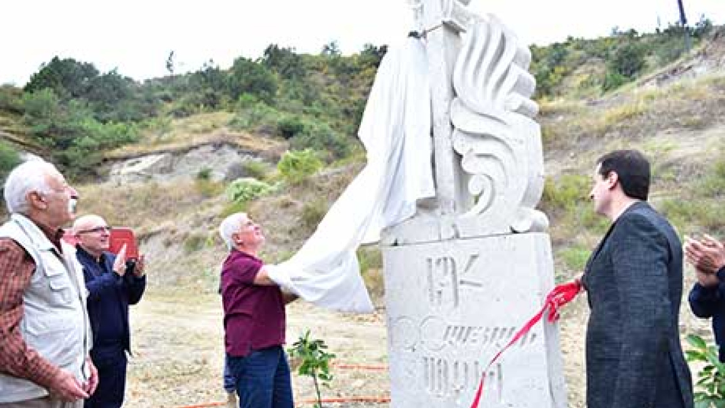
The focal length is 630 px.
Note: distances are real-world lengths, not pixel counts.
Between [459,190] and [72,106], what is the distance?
116 ft

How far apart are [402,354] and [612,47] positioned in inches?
1352

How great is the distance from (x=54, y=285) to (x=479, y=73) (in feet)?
6.47

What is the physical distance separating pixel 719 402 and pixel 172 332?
8.17 meters

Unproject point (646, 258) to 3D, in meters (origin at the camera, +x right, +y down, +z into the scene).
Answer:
(0.87, 0.17, 1.94)

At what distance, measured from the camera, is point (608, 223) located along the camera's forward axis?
10539 mm

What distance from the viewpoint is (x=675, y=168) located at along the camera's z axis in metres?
12.1

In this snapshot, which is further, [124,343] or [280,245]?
[280,245]

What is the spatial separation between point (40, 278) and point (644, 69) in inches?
1088

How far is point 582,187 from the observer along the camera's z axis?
12.4 m

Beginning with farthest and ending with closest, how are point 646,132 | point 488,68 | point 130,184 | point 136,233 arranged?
point 130,184 → point 136,233 → point 646,132 → point 488,68

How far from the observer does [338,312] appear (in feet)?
33.8

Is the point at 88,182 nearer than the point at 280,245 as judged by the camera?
No

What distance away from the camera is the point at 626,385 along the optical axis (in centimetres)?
191

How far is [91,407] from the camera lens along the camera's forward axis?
3.23m

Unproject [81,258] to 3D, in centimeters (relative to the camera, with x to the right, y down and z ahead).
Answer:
(-150, 29, 338)

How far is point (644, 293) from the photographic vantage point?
1.90 metres

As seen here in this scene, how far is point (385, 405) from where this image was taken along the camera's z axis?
5.24m

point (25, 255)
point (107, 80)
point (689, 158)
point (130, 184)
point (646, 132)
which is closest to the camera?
point (25, 255)

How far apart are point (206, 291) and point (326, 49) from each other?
39.6m

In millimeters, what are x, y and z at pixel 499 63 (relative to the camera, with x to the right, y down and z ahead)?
(617, -632, 2855)

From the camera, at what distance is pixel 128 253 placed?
139 inches
